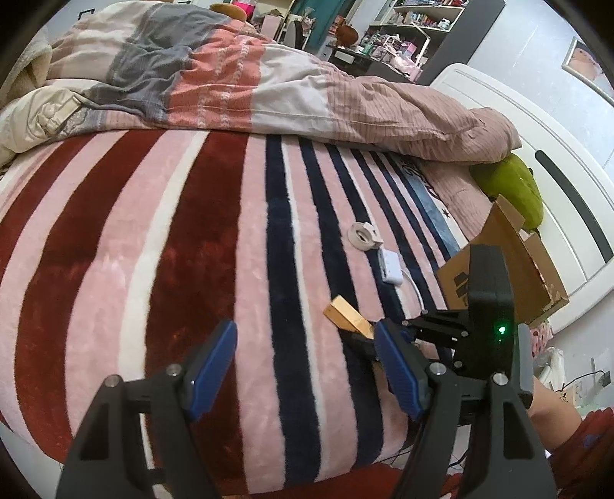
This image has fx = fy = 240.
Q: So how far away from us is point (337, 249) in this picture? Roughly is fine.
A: Roughly 30 centimetres
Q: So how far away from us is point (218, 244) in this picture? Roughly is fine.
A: Roughly 23 centimetres
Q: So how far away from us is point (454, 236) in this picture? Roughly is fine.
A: Roughly 48 centimetres
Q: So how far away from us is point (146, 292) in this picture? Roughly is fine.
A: Roughly 17 centimetres
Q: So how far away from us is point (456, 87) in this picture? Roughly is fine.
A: Roughly 87 centimetres
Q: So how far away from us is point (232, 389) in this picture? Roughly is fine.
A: Roughly 15 centimetres
